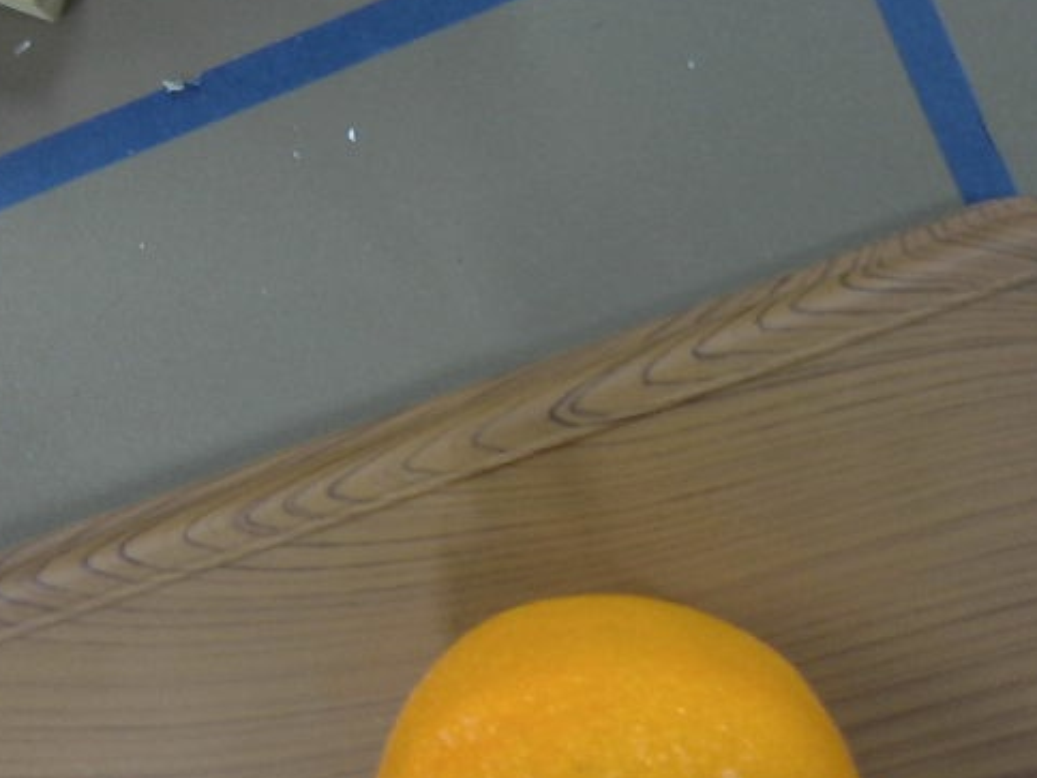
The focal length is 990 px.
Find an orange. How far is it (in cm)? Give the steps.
Position in the image: (596, 699)
Opposite edges: (408, 700), (819, 700)
Apparent size = 819 - 408 = 411 px
Physical size ~ 6.2 cm
Distance from the camera = focal length * physical size / apparent size = 990 * 6.2 / 411 = 14.9 cm
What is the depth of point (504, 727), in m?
0.136
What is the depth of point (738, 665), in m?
0.144
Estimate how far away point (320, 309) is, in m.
0.192
